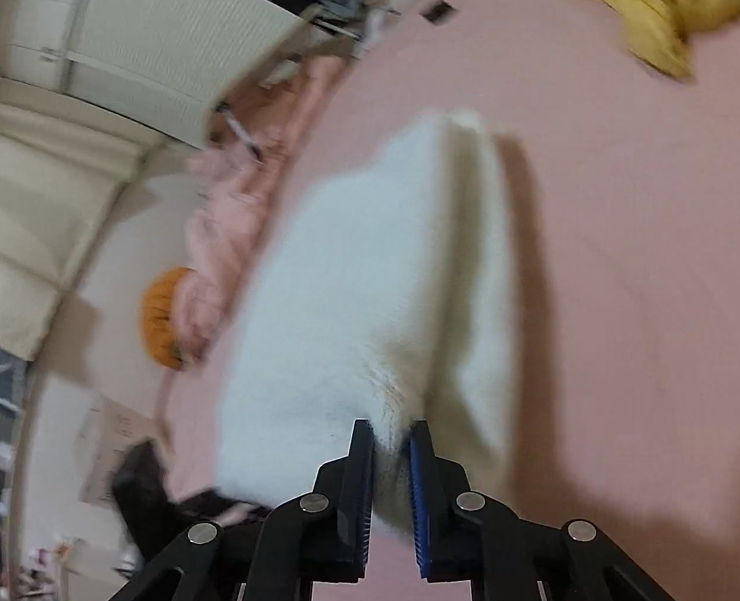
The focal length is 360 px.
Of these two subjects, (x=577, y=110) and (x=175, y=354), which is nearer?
(x=577, y=110)

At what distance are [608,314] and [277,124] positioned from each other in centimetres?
110.2

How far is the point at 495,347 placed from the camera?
164 mm

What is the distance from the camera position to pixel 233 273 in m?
0.781

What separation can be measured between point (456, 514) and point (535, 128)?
274mm

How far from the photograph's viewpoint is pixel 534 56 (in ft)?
0.915

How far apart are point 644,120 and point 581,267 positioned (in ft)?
0.380

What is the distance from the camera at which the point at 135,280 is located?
1313mm

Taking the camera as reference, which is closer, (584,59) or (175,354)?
(584,59)

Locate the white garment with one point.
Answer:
(366, 276)

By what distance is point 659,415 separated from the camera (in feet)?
0.345

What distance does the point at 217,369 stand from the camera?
0.735m

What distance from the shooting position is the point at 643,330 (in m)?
0.127

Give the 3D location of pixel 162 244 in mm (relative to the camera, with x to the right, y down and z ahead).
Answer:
(-945, -278, 1448)

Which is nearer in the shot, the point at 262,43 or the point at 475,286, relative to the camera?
the point at 475,286

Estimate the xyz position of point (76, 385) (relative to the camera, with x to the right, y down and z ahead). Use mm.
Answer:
(-1112, 278, 1001)

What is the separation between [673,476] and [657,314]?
0.071 meters

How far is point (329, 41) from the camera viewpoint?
3.857ft
